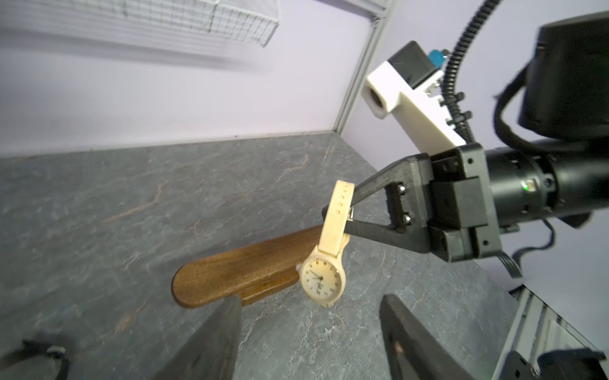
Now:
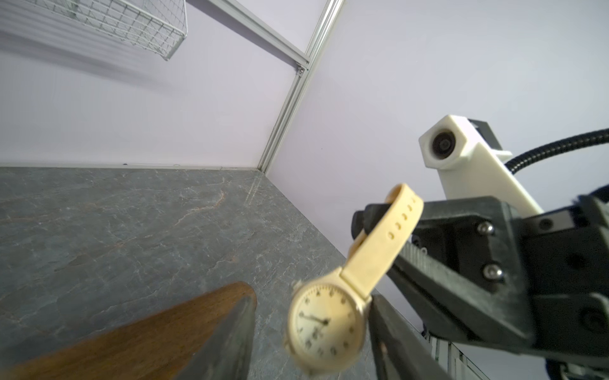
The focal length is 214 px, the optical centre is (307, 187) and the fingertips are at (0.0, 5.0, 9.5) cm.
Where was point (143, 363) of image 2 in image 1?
[280, 262]
